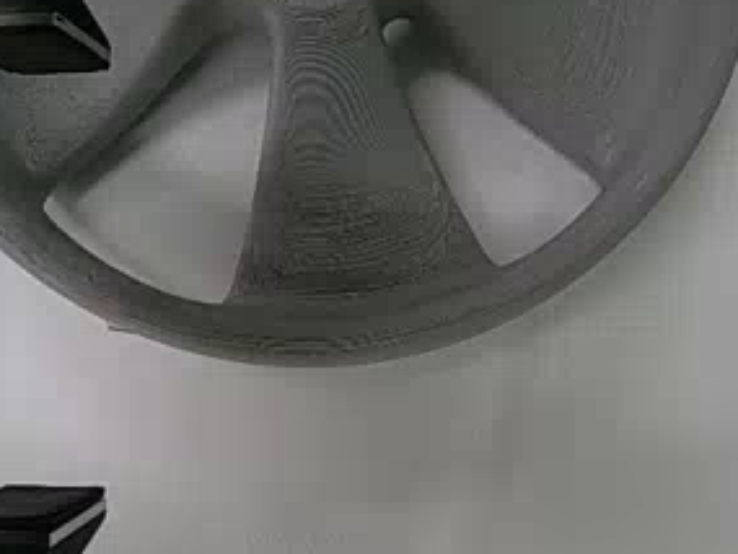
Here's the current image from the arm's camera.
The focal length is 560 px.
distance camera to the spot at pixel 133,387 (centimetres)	21.7
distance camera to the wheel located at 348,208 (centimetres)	20.0
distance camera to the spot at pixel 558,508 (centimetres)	21.4
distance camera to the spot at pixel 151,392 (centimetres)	21.7
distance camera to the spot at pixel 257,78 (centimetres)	22.1
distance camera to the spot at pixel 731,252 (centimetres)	22.0
